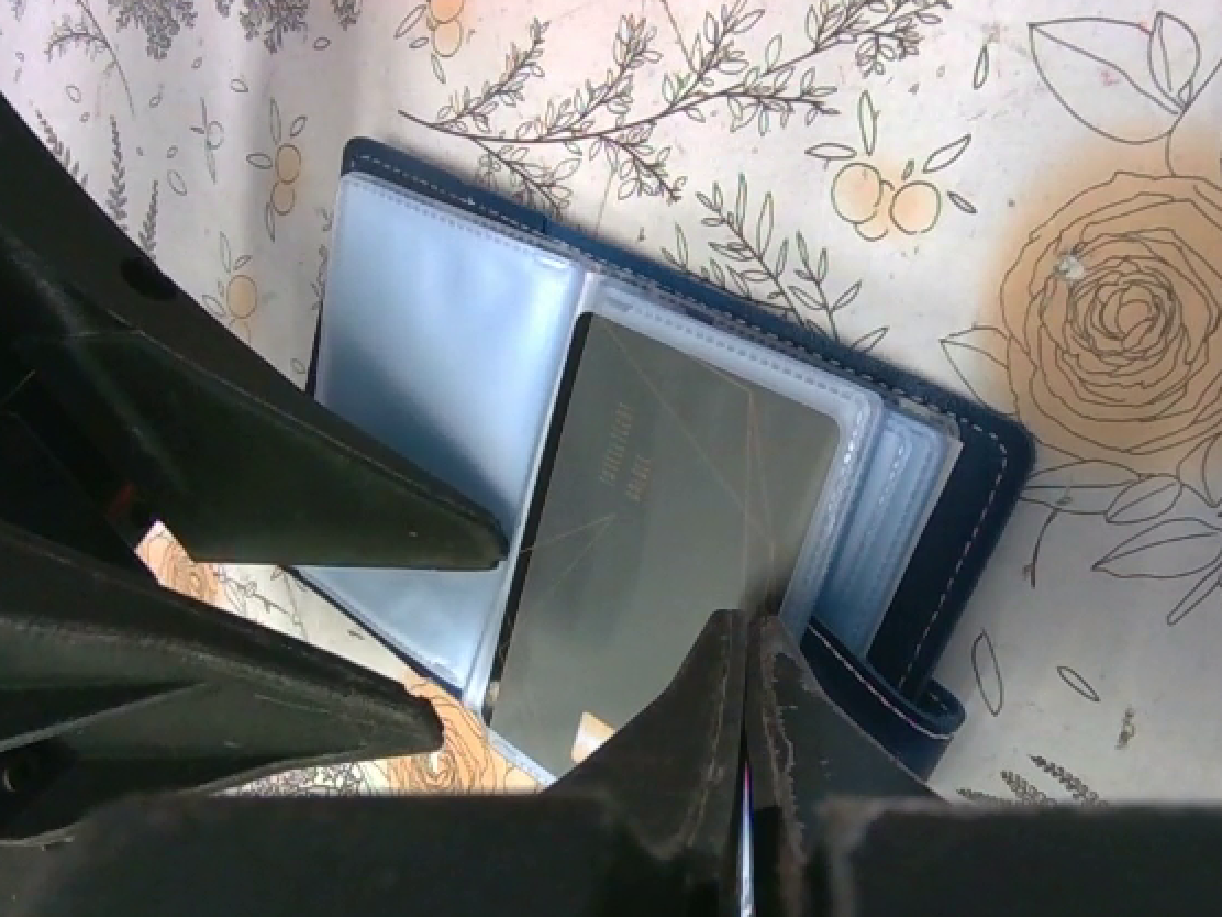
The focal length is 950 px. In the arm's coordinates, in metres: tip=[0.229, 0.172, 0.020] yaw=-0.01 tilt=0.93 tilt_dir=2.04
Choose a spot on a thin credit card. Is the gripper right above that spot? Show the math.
Thin credit card: at (684, 473)
Going straight down, the gripper lands at: (801, 618)
Gap right in the image ≈ -0.016 m
Gap up in the image ≈ 0.025 m
Image right, in the arm's axes = (cos(yaw), sin(yaw)) = (cos(-0.01), sin(-0.01)) = (1.000, -0.010)
Image up, in the arm's axes = (-sin(yaw), cos(yaw)) = (0.010, 1.000)
Move = gap right × image right + gap up × image up = -0.016 × (1.000, -0.010) + 0.025 × (0.010, 1.000) = (-0.016, 0.025) m
Target = tip + move = (0.229, 0.172) + (-0.016, 0.025) = (0.213, 0.197) m
Length of the move = √((-0.016)² + 0.025²) = 0.030 m
Lined up (within 0.02 m)? 0.030 ≥ 0.02, so no
